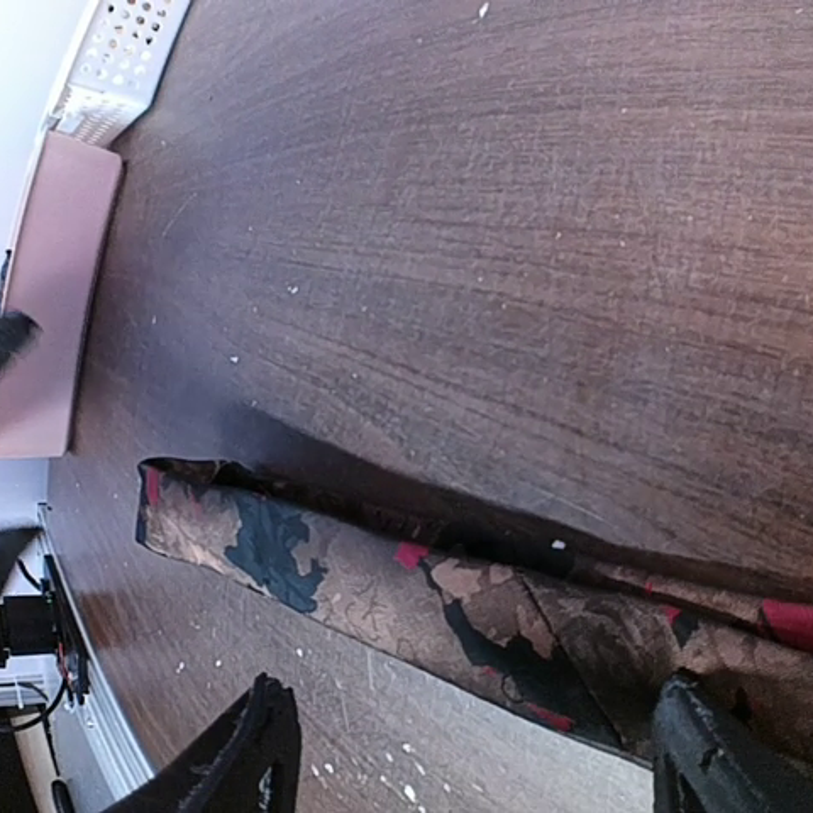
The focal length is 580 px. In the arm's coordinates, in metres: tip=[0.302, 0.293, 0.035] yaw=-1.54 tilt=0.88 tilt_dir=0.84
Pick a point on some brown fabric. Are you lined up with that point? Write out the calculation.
Brown fabric: pixel (569, 639)
Where the gripper would land if it went straight down: (520, 690)
Gap right in the picture ~ 0.010 m
Gap up in the picture ~ 0.012 m
Picture right, in the arm's axes = (cos(yaw), sin(yaw)) = (cos(-1.54), sin(-1.54)) = (0.031, -1.000)
Picture up, in the arm's axes = (-sin(yaw), cos(yaw)) = (1.000, 0.031)
Move = gap right * picture right + gap up * picture up = 0.010 * (0.031, -1.000) + 0.012 * (1.000, 0.031) = (0.012, -0.010) m
Target = tip + move = (0.302, 0.293) + (0.012, -0.010) = (0.314, 0.283) m
Distance to move = sqrt(0.012**2 + (-0.010)**2) = 0.016 m
Lined up (within 0.02 m)? 0.016 < 0.02, so yes
